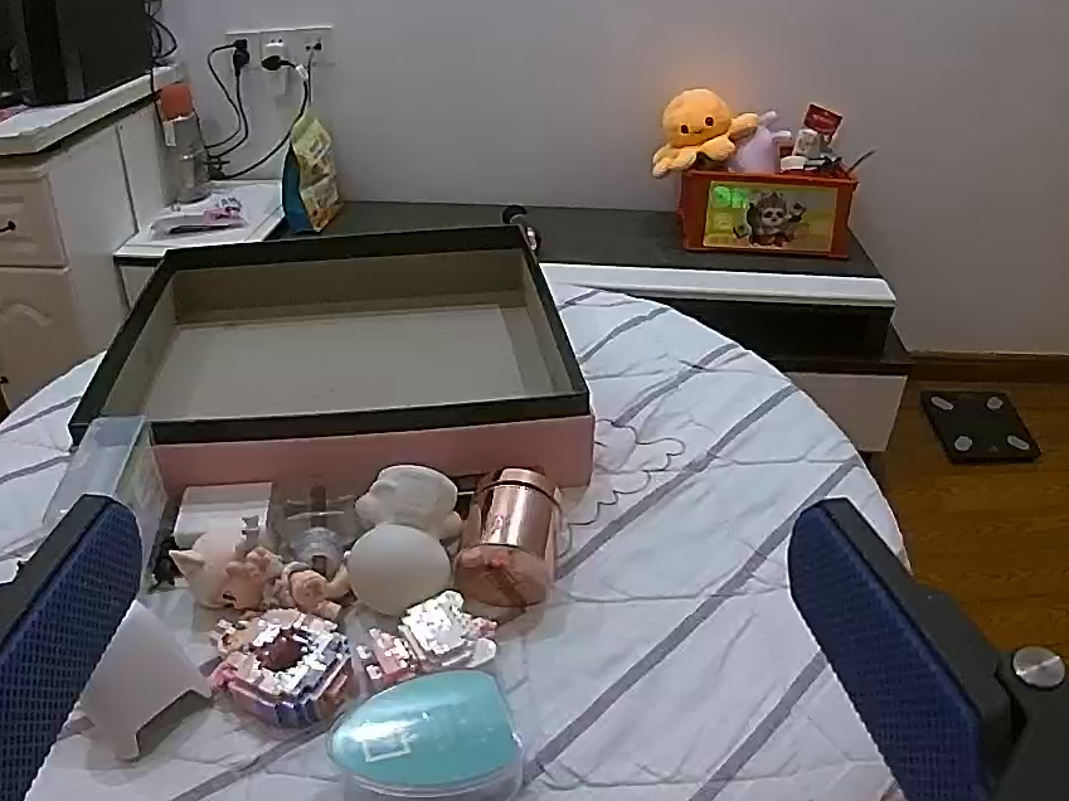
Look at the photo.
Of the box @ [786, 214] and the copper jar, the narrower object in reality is the copper jar.
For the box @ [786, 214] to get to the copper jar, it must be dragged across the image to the left.
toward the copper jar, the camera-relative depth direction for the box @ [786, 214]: closer
